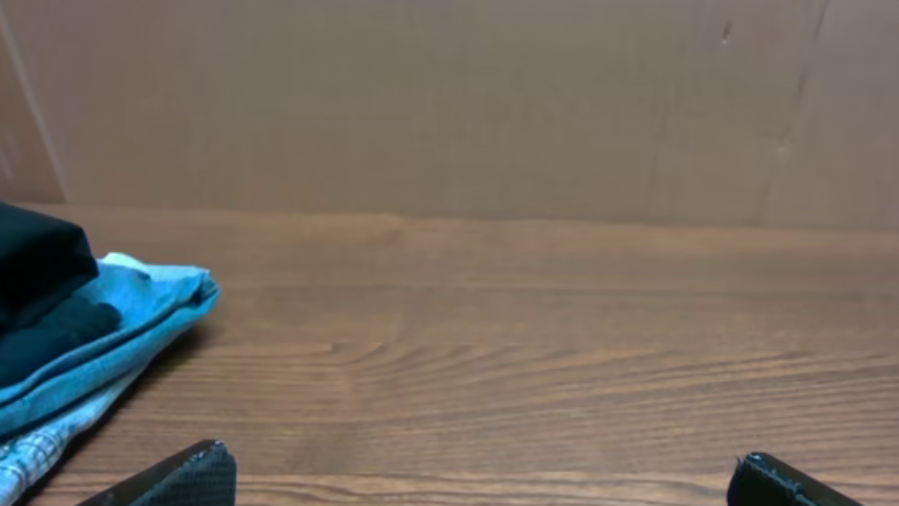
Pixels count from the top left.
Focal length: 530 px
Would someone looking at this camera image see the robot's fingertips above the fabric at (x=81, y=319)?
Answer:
no
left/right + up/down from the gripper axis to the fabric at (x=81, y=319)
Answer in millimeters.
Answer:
left 226 mm, down 72 mm
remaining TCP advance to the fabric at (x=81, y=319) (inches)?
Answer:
7.1 in
